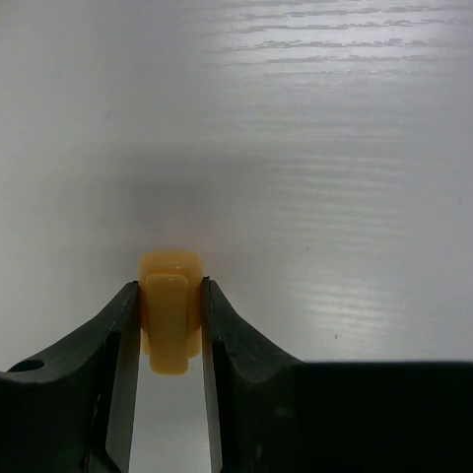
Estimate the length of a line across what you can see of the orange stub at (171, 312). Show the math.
Physical size ≈ 4.7 cm
Edges: (171, 250), (171, 373)
Apparent size = 373 − 250 = 123 px
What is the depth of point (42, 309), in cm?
18.7
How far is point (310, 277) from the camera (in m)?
0.165
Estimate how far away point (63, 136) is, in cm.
16.3
